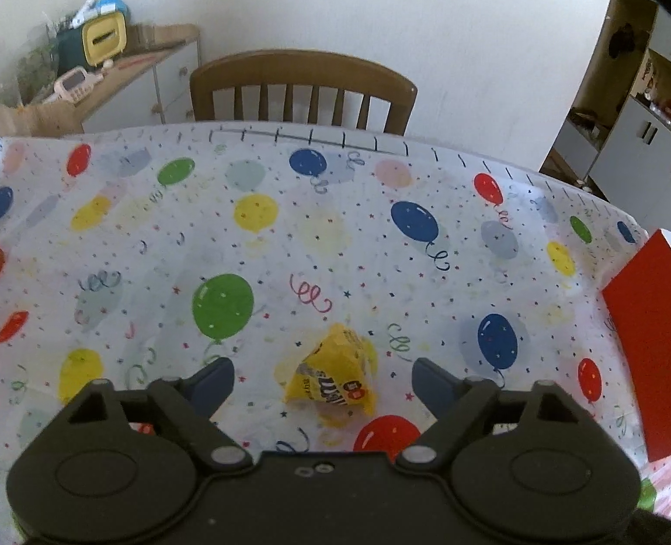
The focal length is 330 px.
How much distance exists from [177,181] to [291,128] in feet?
0.49

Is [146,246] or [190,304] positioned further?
[146,246]

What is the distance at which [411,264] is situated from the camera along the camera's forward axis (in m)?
0.25

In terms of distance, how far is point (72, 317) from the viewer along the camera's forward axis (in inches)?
7.13

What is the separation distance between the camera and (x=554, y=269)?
0.917ft

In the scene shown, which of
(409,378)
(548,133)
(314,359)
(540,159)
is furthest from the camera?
(540,159)

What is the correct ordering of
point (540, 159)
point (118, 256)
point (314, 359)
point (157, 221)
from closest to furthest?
point (314, 359)
point (118, 256)
point (157, 221)
point (540, 159)

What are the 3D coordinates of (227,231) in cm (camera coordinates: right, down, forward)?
(-8.8, -3.4, 25.2)

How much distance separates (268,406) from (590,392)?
0.26m

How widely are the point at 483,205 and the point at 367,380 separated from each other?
24.7 centimetres

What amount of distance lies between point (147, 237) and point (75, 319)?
93 mm

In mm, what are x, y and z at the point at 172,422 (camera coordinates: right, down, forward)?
(-39, 36, 64)

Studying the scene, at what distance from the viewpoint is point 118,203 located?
0.26 m

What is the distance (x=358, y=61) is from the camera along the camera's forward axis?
0.53 meters

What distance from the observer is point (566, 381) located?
0.661 feet

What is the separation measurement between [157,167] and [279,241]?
0.18m

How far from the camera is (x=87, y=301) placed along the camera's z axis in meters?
0.19

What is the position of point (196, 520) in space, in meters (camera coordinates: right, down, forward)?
(-0.023, 0.042, 0.039)

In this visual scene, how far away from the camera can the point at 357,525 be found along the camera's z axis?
41 mm

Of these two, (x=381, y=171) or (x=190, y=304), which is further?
(x=381, y=171)

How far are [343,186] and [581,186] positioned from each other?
2.47 meters

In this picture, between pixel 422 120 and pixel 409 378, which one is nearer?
pixel 409 378

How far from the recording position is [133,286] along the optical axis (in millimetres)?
208
